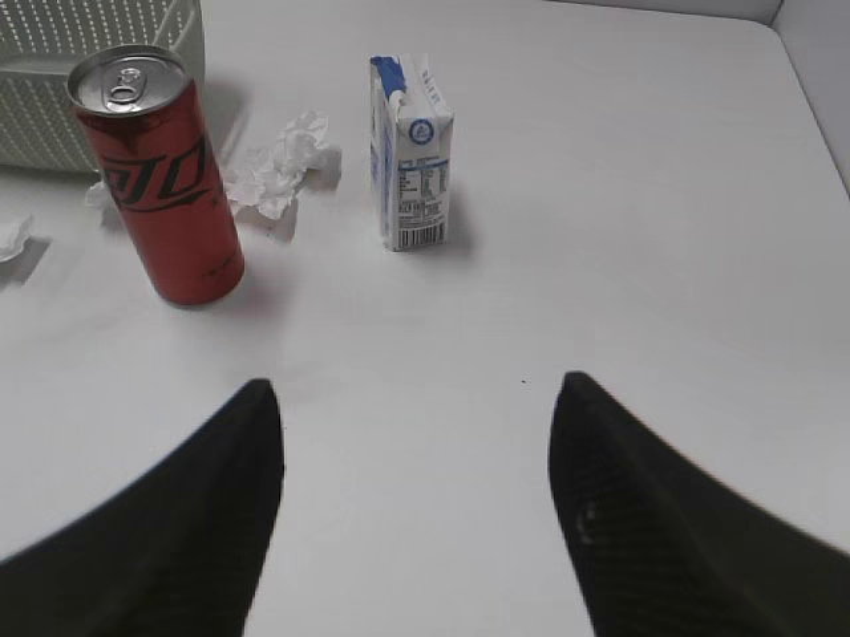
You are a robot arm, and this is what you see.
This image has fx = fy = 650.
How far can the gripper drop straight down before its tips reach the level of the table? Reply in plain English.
I'd estimate 20.5 centimeters.
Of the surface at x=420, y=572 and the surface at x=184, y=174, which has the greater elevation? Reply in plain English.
It's the surface at x=184, y=174.
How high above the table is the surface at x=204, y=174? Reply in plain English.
Its height is 9.3 centimeters.
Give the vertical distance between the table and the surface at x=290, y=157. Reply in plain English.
It's 2.6 centimeters up.
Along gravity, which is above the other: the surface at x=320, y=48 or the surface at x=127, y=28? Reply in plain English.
The surface at x=127, y=28 is higher.
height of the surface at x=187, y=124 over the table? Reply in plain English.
Its height is 12.3 centimeters.
